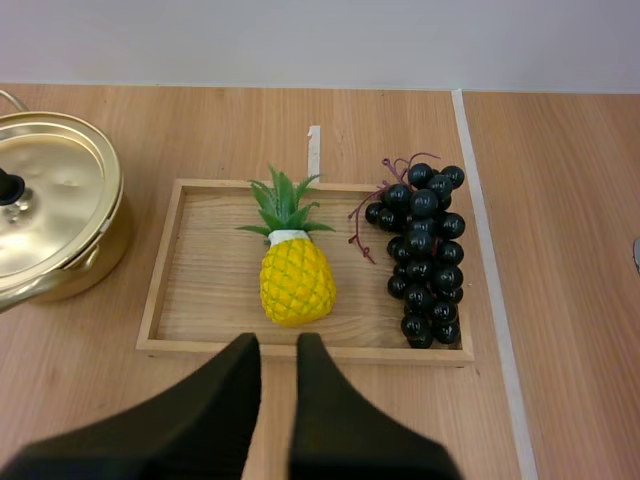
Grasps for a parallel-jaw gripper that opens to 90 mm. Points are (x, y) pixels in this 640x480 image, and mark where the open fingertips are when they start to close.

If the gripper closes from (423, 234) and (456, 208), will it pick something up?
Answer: No

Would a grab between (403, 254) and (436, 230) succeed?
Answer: Yes

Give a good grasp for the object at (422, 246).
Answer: [[403, 255], [435, 228]]

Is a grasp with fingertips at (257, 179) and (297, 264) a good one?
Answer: No

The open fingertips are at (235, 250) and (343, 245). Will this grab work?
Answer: Yes

